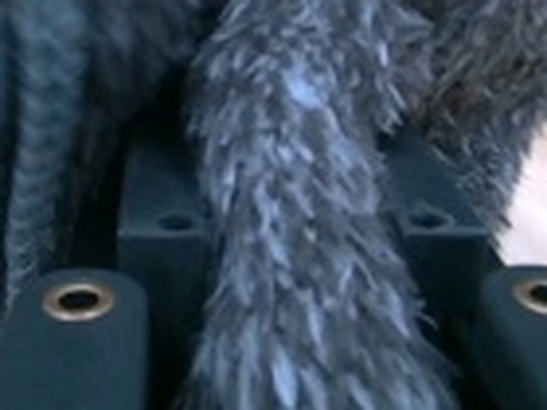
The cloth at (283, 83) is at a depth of 8.2 cm.
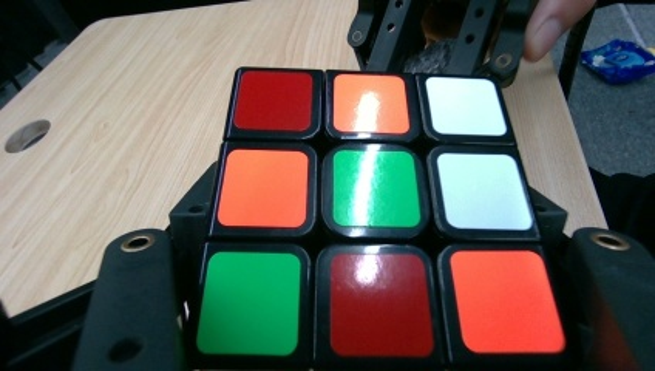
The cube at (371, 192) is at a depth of 7.6 cm.
